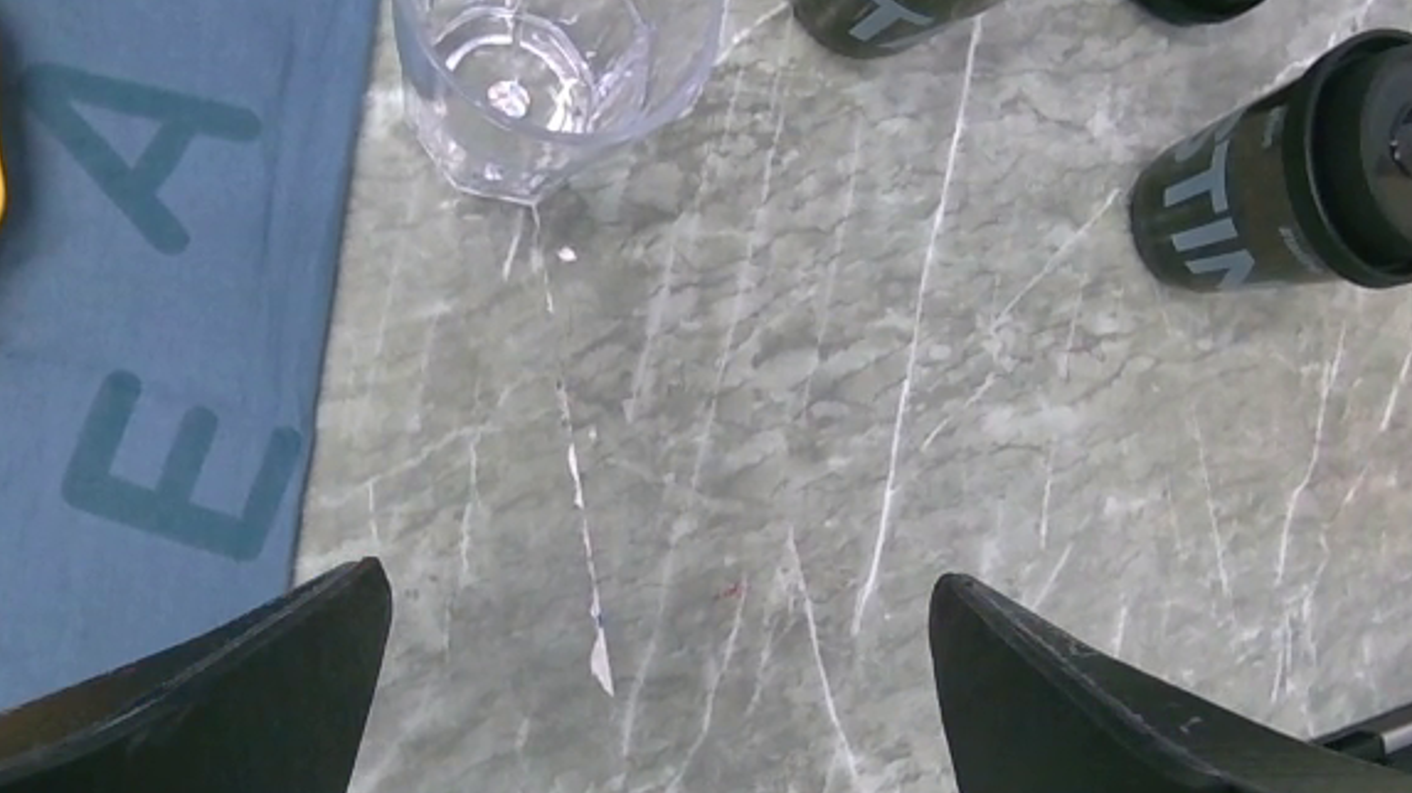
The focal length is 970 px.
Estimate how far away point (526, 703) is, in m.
0.32
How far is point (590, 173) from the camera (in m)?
0.33
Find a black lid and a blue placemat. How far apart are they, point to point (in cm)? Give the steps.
Black lid: pixel (1400, 124), depth ≈ 32.4 cm
Blue placemat: pixel (114, 385), depth ≈ 27.8 cm
Offset across the image ≈ 41.9 cm
Depth offset = 32.4 - 27.8 = 4.6 cm
Total distance = √(offset across the image² + depth offset²) = √(41.9² + 4.6²) = 42.2 cm
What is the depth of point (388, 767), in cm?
30.7
